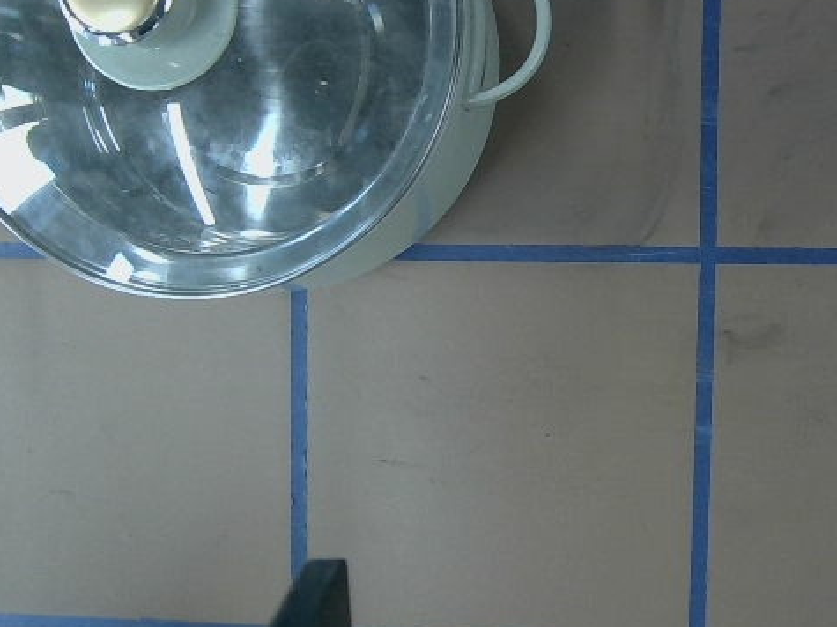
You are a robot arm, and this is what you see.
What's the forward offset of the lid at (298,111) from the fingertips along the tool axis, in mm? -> 284 mm
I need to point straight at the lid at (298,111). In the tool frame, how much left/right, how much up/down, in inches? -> Left: 5.4 in, then up: 4.6 in
